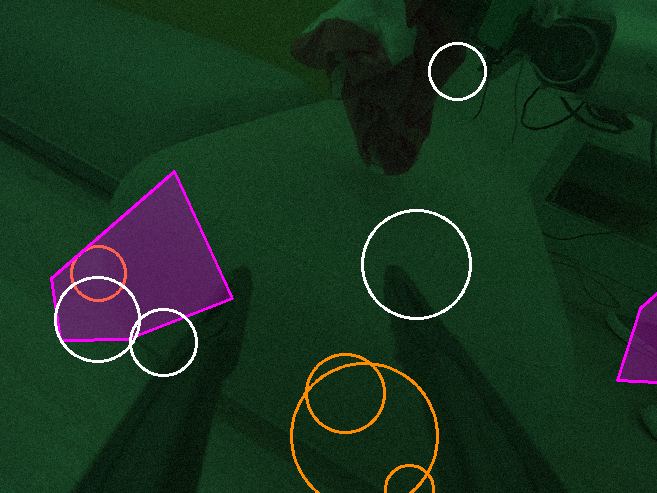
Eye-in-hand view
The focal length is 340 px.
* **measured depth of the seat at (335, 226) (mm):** 353
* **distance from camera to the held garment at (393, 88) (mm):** 332
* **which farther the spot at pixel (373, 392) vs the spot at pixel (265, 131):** spot at pixel (265, 131)
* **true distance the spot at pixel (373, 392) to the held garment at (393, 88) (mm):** 302
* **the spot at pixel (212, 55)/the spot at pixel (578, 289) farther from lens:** spot at pixel (578, 289)
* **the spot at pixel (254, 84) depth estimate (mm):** 786
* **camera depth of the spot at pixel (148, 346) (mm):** 454
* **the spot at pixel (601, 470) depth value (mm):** 610
